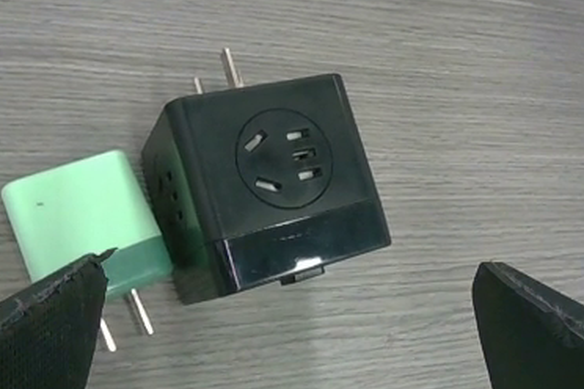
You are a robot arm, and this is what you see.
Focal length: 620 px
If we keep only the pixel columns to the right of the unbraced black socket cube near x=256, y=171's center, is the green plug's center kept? no
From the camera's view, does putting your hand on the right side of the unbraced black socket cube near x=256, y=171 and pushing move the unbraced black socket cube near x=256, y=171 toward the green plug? yes
